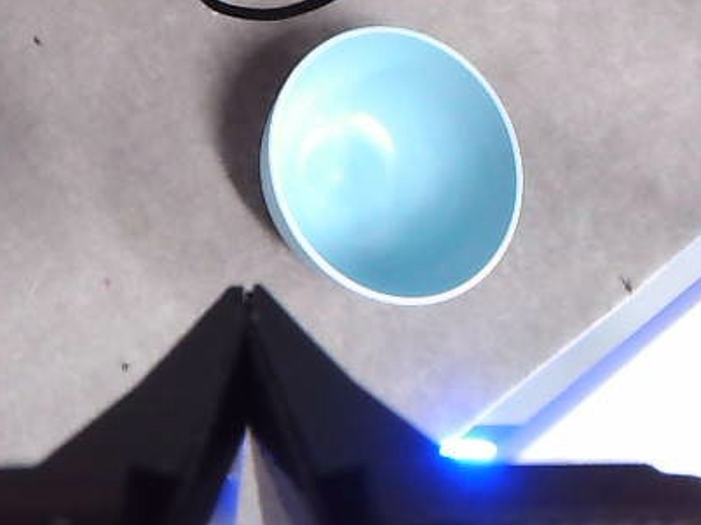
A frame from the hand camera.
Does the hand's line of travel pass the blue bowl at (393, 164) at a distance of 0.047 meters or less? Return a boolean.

False

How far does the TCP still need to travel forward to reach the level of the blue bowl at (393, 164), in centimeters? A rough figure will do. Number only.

25

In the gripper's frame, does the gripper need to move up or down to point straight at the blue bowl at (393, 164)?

down

